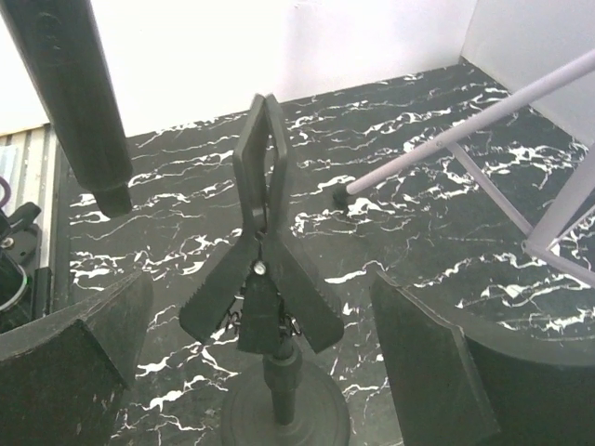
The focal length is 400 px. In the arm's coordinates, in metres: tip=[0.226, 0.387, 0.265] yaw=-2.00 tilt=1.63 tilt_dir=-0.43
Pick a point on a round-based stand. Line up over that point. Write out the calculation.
Round-based stand: pixel (319, 426)
Spot straight below the gripper: (261, 278)
Offset right in the image ≈ 0.041 m
Offset up in the image ≈ 0.021 m (as if seen from straight overhead; perspective puts the point's pixel below the landing spot)
Image right, in the arm's axes = (cos(yaw), sin(yaw)) = (cos(-2.00), sin(-2.00)) = (-0.416, -0.909)
Image up, in the arm's axes = (-sin(yaw), cos(yaw)) = (0.909, -0.416)
Move = offset right × image right + offset up × image up = 0.041 × (-0.416, -0.909) + 0.021 × (0.909, -0.416) = (0.002, -0.046) m
New position = tip + move = (0.226, 0.387) + (0.002, -0.046) = (0.228, 0.341) m
Length of the move = √(0.002² + (-0.046)²) = 0.046 m
Lined up before moving (within 0.02 m)? 0.046 ≥ 0.02, so no
